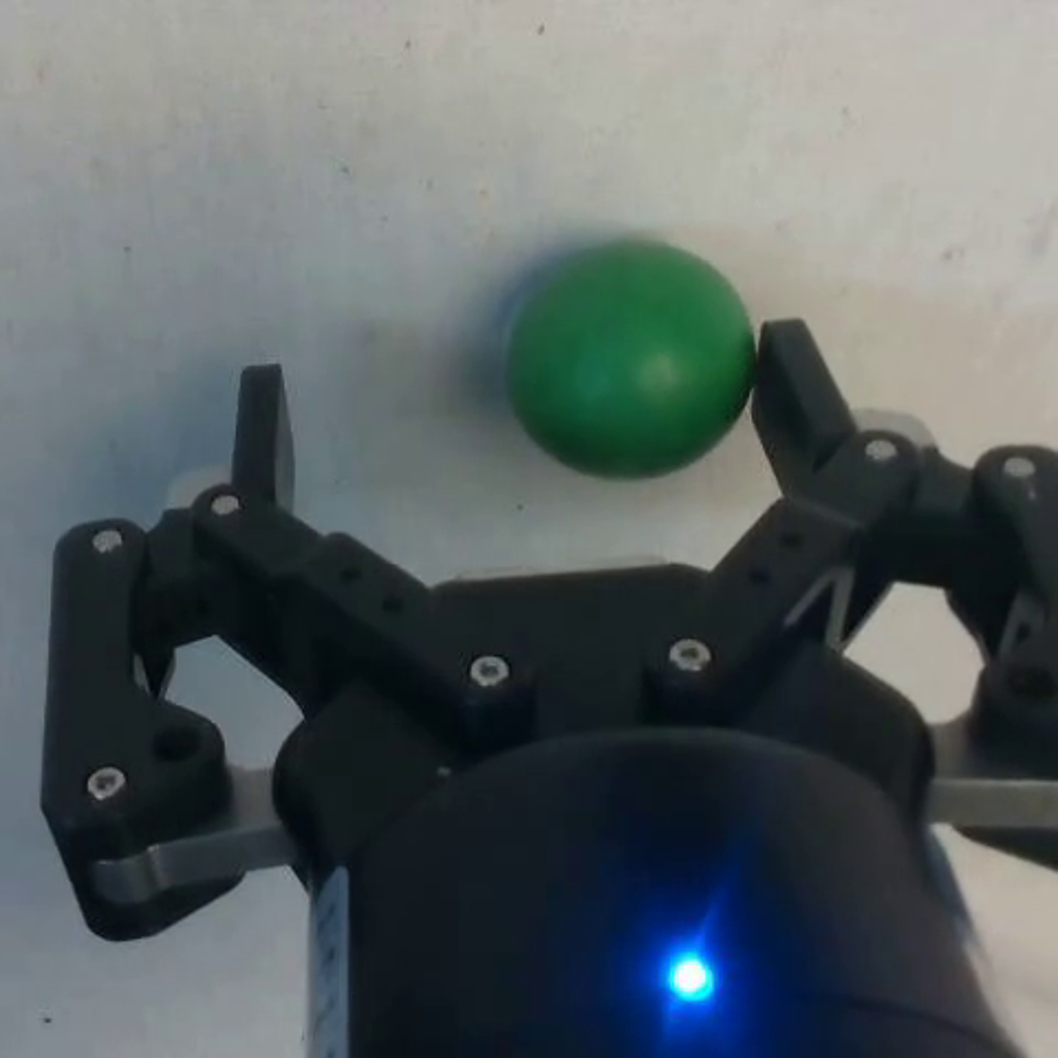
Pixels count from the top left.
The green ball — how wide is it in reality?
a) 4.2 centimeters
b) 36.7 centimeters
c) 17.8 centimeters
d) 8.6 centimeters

a

